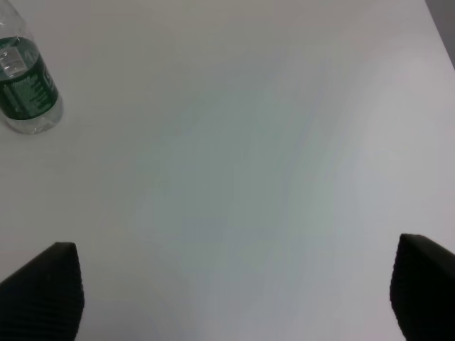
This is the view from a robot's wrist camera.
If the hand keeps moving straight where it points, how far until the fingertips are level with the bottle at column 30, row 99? Around 25.5 cm forward.
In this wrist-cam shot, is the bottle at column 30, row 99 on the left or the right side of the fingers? Left for the bottle at column 30, row 99.
